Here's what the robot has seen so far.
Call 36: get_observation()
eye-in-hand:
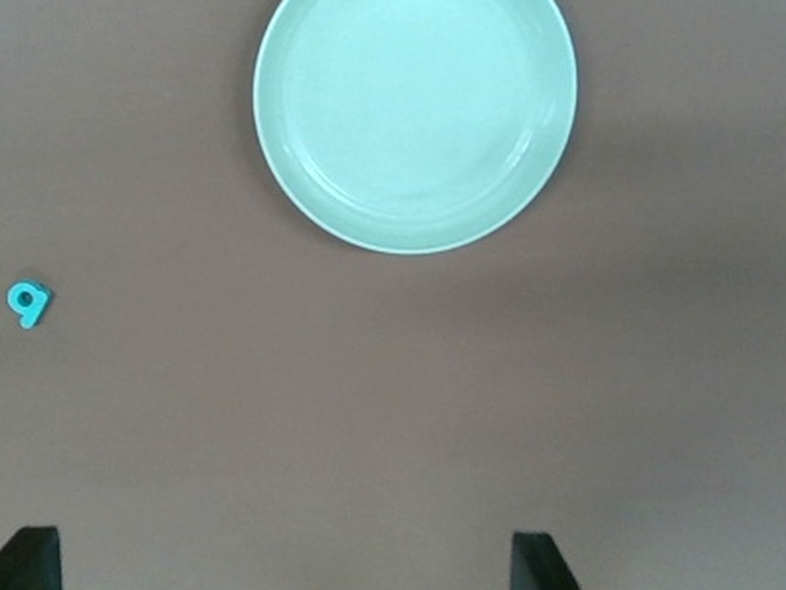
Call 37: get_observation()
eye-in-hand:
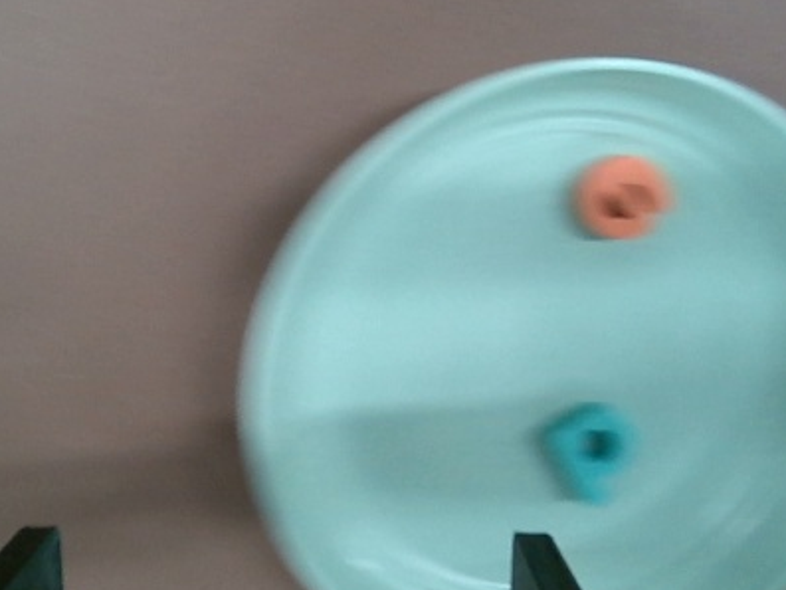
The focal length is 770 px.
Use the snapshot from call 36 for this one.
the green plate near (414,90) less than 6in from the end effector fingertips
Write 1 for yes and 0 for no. 0
